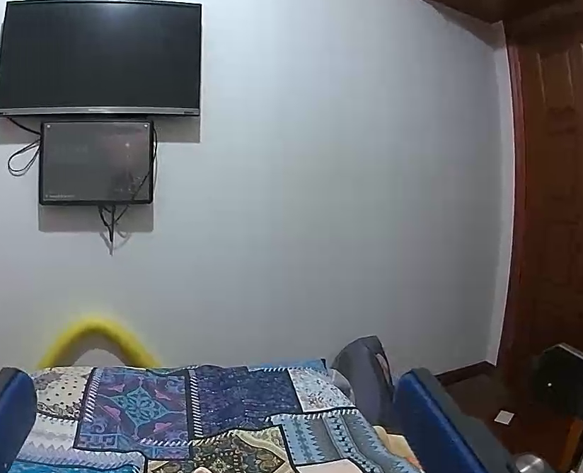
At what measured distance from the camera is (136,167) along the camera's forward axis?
139.3 cm

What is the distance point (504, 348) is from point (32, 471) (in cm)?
239.8

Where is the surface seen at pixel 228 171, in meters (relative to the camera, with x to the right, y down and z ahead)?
(-0.234, -0.245, 1.610)

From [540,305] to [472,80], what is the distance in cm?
123.0

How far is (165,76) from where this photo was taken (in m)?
1.412

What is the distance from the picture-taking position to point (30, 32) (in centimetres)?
119.1

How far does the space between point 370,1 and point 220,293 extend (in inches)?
58.85

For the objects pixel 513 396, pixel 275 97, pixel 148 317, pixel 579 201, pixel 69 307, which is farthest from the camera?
pixel 513 396

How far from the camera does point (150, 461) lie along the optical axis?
607 millimetres

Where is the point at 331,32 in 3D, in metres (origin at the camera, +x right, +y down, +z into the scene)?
(0.200, -0.881, 1.750)

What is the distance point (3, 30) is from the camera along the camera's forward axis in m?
1.146

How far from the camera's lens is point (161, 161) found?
150.5cm

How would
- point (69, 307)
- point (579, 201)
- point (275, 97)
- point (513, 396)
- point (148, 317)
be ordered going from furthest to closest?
point (513, 396) → point (579, 201) → point (275, 97) → point (148, 317) → point (69, 307)

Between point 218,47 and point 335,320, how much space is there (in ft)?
4.039

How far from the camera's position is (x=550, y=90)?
1.907 meters

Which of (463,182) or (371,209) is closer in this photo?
(371,209)

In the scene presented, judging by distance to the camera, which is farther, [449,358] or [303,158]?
[449,358]

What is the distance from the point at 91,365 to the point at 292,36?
5.010 feet

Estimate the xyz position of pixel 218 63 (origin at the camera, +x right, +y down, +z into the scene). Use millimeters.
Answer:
(-259, -662, 1559)

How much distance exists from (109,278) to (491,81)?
2.214 meters

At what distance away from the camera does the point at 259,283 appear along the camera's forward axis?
170.3cm

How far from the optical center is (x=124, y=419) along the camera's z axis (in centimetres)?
67.7
